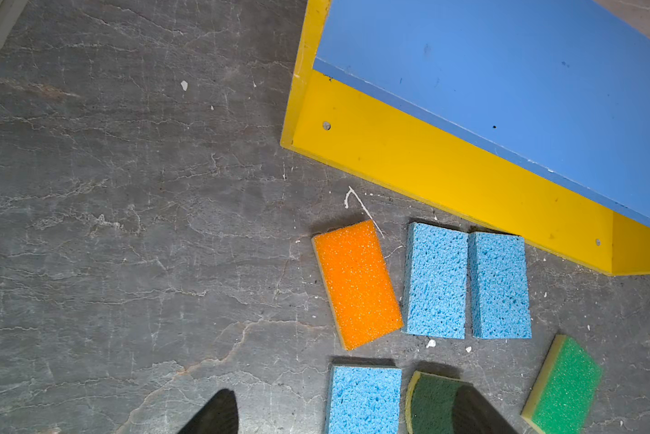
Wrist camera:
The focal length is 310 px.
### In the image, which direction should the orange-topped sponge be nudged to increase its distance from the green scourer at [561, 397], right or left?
Left

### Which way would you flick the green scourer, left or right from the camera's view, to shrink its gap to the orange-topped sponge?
Left

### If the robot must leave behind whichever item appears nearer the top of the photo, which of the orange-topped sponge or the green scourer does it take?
The green scourer

